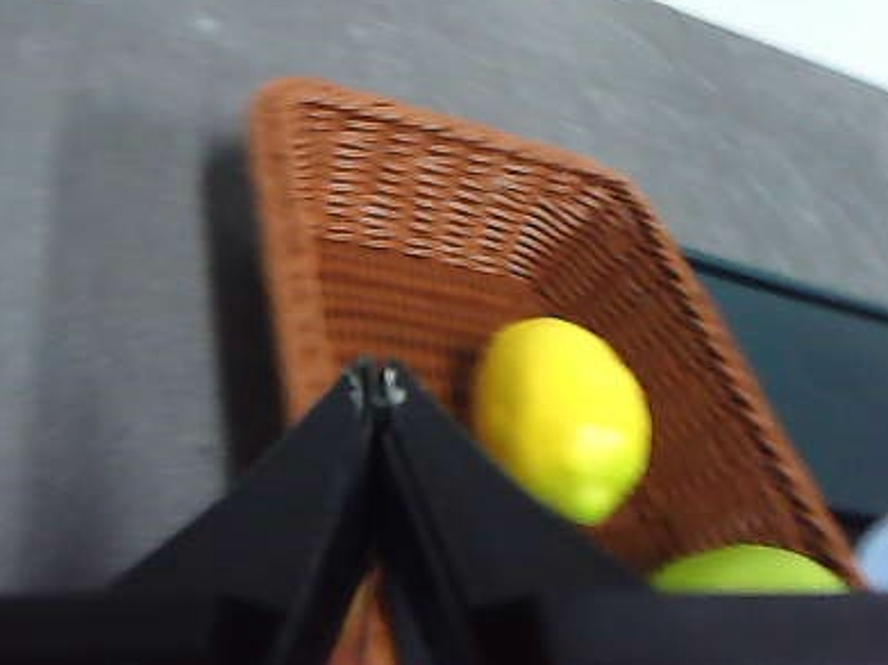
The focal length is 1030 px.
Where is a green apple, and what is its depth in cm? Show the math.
Location: (746, 573)
Edge pixels: (662, 569), (825, 569)
Span in the image = 825 − 662 = 163 px
Physical span ≈ 4.6 cm
Depth = focal length × physical span / span in the image = 1030 × 4.6 / 163 = 29.1 cm
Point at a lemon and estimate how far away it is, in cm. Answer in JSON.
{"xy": [562, 416], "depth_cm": 33.0}
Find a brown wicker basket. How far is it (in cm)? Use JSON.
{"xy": [414, 219], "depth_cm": 43.4}
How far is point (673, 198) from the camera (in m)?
0.61
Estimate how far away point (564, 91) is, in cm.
65.9
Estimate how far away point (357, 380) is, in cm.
12.3
